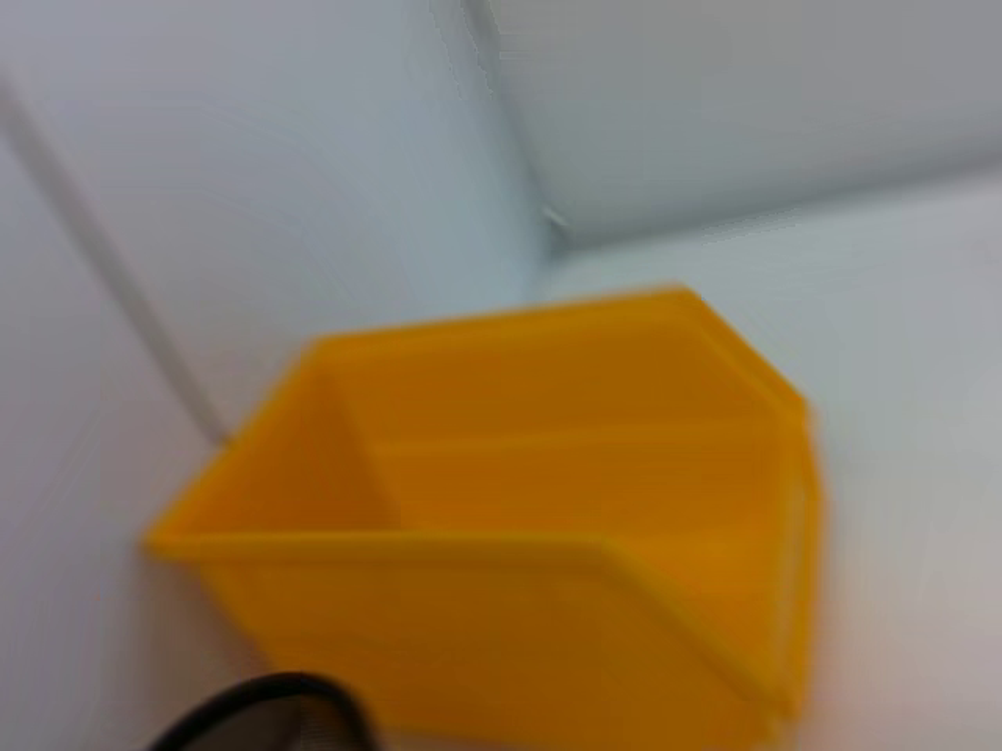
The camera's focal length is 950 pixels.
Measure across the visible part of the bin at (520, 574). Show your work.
Actual size ≈ 25.1 cm
Opposite edges: (162, 520), (818, 520)
Size in the image = 818 - 162 = 656 px
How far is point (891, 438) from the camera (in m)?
0.442
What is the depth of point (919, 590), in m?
0.367
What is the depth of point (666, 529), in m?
0.429
